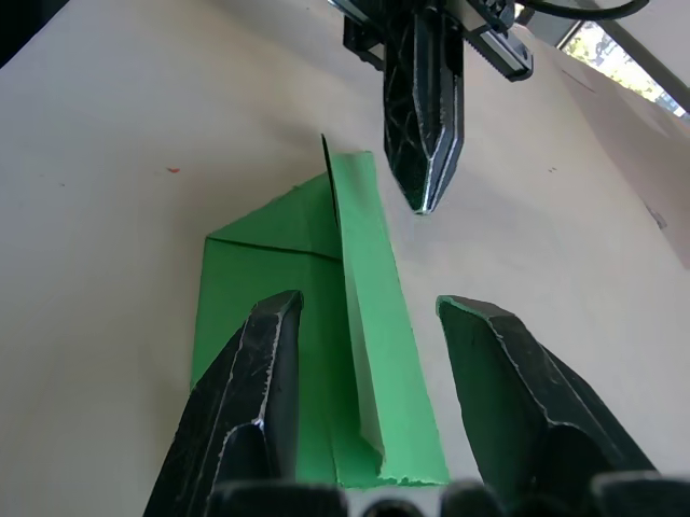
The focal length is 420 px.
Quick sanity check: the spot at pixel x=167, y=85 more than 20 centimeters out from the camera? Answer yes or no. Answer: no
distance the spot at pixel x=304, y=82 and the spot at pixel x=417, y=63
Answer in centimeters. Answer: 8.1 centimeters
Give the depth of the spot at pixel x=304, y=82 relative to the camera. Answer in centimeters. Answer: 21.0 centimeters
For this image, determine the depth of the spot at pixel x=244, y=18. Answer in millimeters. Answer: 220 millimeters
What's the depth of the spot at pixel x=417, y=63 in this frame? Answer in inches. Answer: 5.7 inches
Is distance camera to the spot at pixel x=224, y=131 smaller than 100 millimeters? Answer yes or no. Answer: no
